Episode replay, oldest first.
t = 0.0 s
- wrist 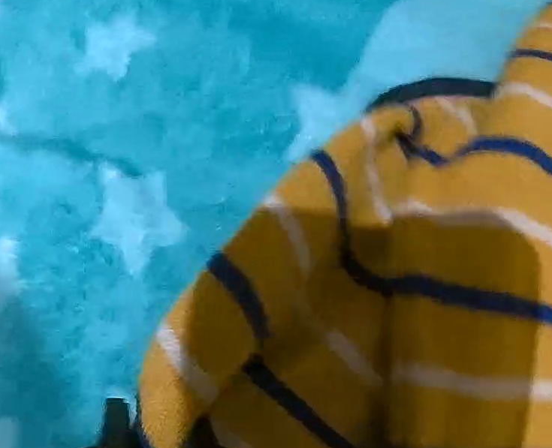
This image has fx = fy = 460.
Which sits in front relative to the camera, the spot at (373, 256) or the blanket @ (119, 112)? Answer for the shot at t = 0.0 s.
spot at (373, 256)

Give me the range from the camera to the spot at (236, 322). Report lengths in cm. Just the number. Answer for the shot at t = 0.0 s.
11.8

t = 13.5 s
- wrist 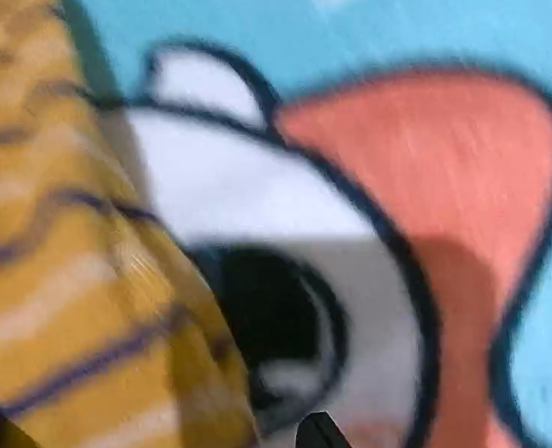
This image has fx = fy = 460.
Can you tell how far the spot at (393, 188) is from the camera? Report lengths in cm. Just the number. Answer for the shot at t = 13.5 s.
16.8

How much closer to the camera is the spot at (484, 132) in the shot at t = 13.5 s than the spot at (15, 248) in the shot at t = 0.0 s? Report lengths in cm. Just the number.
7.3

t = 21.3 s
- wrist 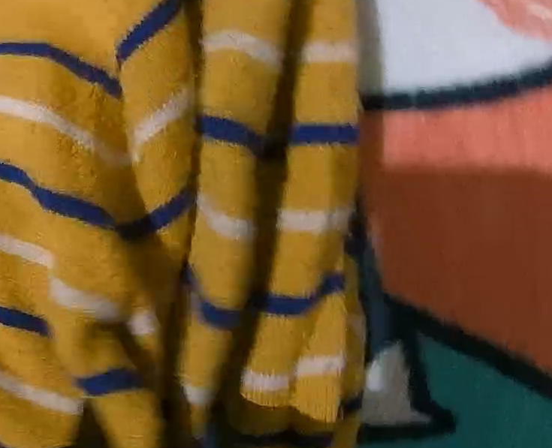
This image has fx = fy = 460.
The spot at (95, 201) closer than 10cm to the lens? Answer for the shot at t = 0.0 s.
Nope.

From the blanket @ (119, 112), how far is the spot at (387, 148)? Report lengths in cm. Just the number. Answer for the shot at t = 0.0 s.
14.7

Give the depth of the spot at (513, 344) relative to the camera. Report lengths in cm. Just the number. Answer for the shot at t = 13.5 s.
15.2

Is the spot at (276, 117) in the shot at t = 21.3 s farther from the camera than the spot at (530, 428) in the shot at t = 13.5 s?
Nope.

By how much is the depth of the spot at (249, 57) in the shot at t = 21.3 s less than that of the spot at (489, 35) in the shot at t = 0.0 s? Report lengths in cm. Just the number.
8.0

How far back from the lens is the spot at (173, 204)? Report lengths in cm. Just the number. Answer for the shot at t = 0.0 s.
21.4

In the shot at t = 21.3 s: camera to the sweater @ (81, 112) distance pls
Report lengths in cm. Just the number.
10.9

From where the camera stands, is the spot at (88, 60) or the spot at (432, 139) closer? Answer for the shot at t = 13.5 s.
spot at (432, 139)

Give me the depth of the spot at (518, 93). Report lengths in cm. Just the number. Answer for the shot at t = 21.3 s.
12.9

